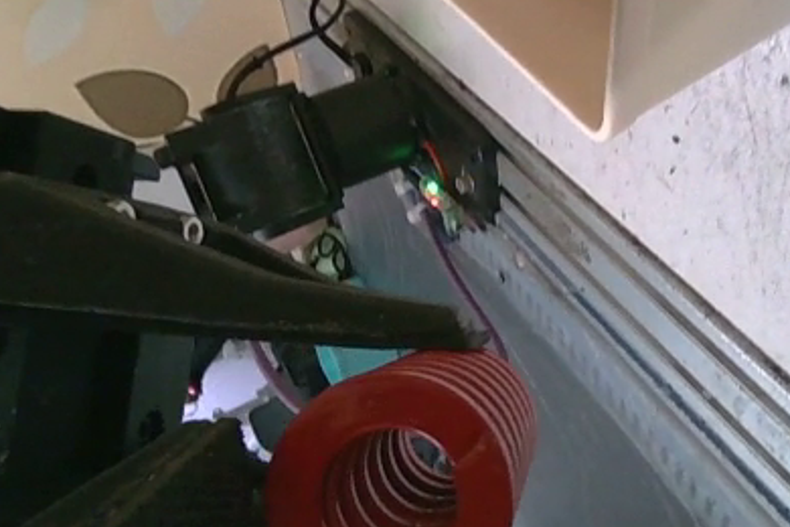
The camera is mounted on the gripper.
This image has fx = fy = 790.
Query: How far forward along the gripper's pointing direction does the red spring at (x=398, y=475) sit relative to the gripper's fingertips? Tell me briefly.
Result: Estimated 1.0 centimeters.
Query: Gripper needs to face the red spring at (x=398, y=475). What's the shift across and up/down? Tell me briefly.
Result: Roughly 1.7 centimeters to the left and 1.5 centimeters down.
